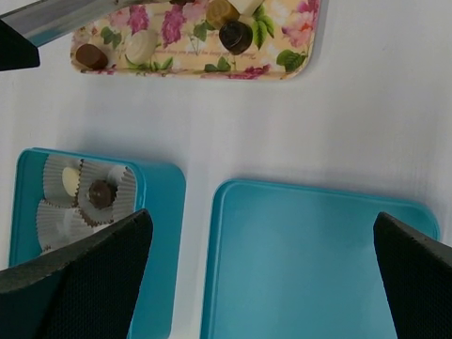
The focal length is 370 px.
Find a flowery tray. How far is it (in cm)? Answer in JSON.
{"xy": [190, 50], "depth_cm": 35.2}
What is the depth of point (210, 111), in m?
0.344
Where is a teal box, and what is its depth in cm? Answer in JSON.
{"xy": [161, 181], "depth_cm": 32.8}
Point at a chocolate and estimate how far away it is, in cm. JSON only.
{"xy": [90, 56], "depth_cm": 39.4}
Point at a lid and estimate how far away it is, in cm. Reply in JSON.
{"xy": [299, 327], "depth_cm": 30.0}
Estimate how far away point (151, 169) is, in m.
0.325
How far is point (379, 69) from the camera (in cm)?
27.3
